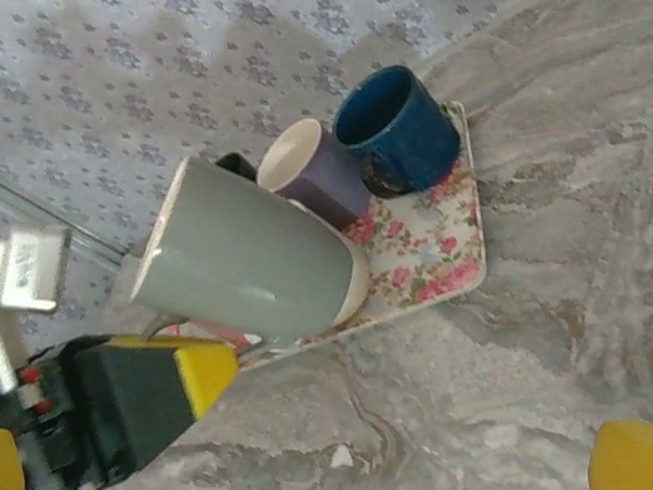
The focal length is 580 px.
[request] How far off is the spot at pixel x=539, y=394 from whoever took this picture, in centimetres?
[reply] 37.2 cm.
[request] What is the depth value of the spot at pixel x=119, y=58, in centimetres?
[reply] Somewhere near 70.8 cm.
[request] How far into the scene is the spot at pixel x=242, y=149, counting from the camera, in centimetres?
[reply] Depth: 81.9 cm.
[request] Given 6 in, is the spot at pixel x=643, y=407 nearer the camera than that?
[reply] no
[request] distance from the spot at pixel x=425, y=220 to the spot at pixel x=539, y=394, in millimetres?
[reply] Somewhere around 191 mm.
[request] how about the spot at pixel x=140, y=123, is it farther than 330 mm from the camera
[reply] yes
